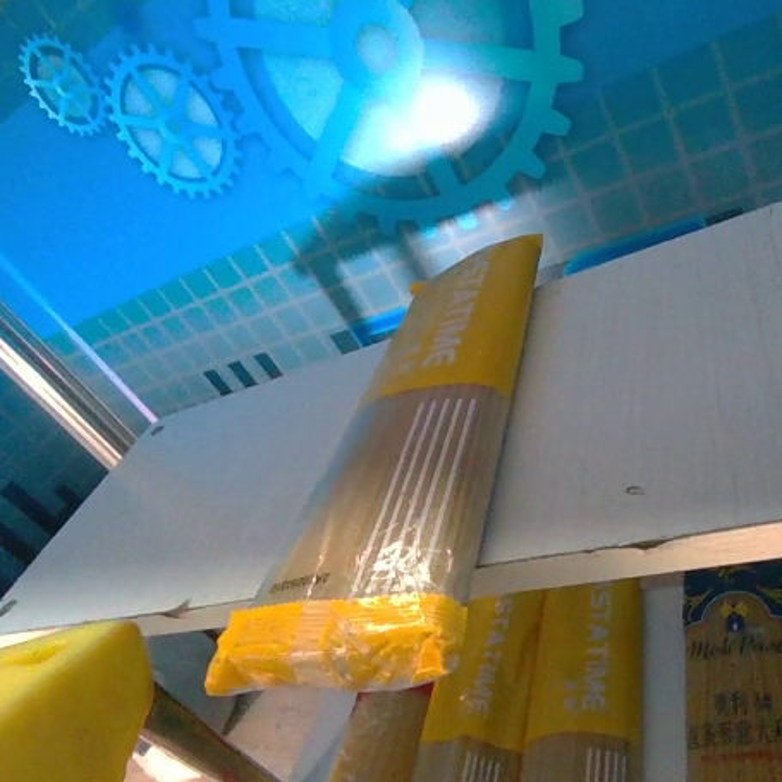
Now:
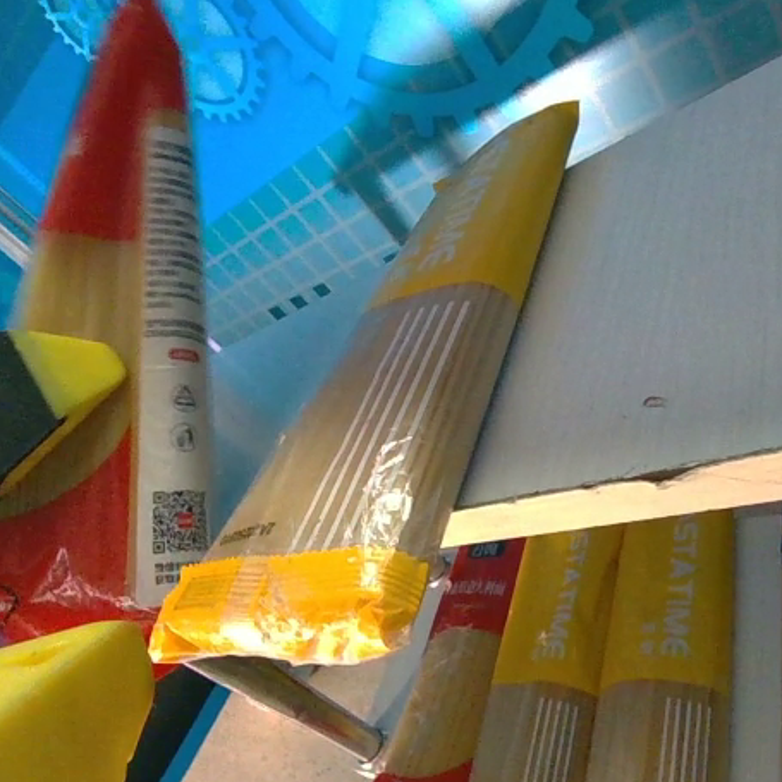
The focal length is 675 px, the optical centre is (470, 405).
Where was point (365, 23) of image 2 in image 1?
[345, 135]
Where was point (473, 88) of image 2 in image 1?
[436, 201]
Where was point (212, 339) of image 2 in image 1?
[139, 398]
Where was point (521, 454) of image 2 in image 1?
[529, 525]
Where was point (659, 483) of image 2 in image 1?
[645, 550]
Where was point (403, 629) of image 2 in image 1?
[453, 658]
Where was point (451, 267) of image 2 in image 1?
[454, 368]
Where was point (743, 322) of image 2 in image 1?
[696, 435]
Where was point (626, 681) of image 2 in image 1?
[551, 735]
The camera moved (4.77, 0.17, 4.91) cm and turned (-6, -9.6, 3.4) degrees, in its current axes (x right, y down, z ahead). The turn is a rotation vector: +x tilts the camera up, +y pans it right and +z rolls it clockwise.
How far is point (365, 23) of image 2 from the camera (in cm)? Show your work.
In image 1: (345, 135)
Lens distortion: small
Without the rotation = (345, 135) rotated by (6, 9.6, -3.4) degrees = (438, 60)
Shift in x = 438 − 365 = 73 px
Pixels from centre = 438 − 470 = -32 px
Depth = (focal length × move right − pixels from centre × move ahead) / shift = (675 × 4.77 − (-32) × 4.91) / 73 = (3219.75 − (-157.12)) / 73 = 3376.87 / 73 = 46.3 cm
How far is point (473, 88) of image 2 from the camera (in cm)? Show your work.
In image 1: (436, 201)
Lens distortion: small
Without the rotation = (436, 201) rotated by (6, 9.6, -3.4) degrees = (536, 119)
Shift in x = 536 − 473 = 63 px
Pixels from centre = 536 − 470 = 66 px
Depth = (focal length × move right − pixels from centre × move ahead) / shift = (675 × 4.77 − 66 × 4.91) / 63 = (3219.75 − 324.06) / 63 = 2895.69 / 63 = 46.0 cm
